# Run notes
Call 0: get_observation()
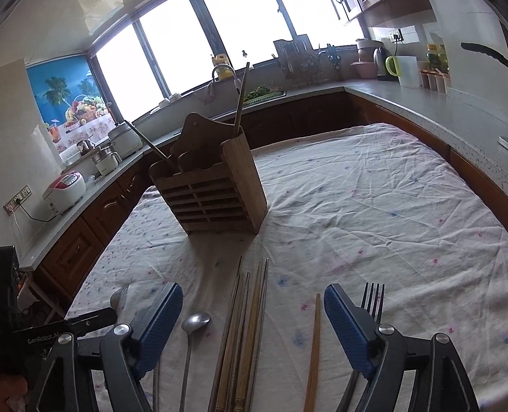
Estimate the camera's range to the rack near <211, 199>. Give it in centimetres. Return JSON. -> {"result_cm": 30.3}
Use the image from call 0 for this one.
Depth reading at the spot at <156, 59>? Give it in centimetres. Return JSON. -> {"result_cm": 167.3}
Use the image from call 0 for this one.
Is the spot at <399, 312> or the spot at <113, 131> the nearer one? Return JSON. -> {"result": "spot at <399, 312>"}
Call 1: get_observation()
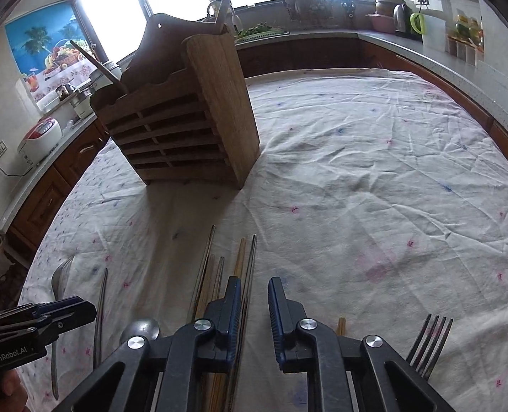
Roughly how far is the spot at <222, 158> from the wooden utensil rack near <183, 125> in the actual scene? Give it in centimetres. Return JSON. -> {"result_cm": 4.4}
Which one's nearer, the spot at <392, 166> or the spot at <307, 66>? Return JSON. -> {"result": "spot at <392, 166>"}
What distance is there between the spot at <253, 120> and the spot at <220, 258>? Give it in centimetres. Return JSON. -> {"result_cm": 13.7}
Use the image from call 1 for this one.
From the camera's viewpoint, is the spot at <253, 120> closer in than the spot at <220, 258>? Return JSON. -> {"result": false}
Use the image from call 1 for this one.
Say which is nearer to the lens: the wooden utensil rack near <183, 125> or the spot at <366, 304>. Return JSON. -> {"result": "spot at <366, 304>"}
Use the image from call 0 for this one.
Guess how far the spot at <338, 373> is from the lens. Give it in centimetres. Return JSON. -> {"result_cm": 12.9}
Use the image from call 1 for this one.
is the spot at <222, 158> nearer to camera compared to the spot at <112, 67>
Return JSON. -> {"result": true}
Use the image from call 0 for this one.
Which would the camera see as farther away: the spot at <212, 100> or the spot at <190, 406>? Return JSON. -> {"result": "spot at <212, 100>"}
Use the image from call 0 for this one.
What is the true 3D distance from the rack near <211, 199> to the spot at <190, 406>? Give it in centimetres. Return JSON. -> {"result_cm": 25.9}
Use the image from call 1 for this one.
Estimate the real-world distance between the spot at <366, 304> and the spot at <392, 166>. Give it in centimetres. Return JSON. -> {"result_cm": 13.1}
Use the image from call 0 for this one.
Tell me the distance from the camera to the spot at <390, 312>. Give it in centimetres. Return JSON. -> {"result_cm": 15.3}
